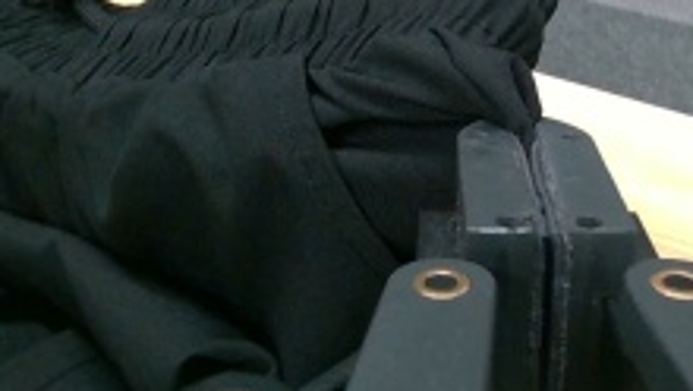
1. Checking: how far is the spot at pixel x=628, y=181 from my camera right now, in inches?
About 13.0 inches.
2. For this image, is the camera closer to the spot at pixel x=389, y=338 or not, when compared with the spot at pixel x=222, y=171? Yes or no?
Yes.
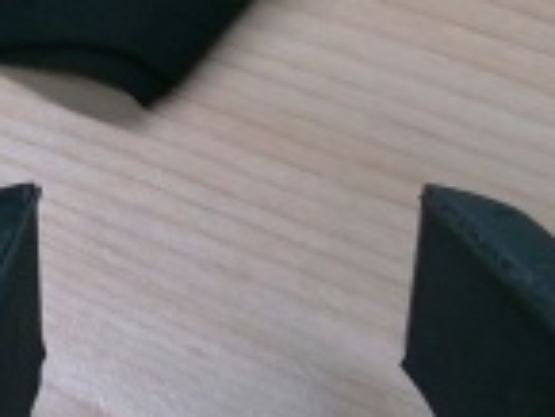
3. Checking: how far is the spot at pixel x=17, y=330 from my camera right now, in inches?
About 3.3 inches.
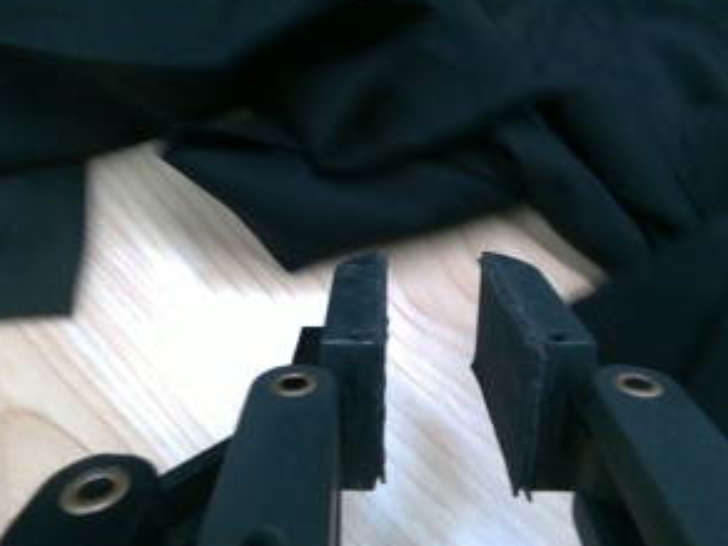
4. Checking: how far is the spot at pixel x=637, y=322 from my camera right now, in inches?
About 5.4 inches.
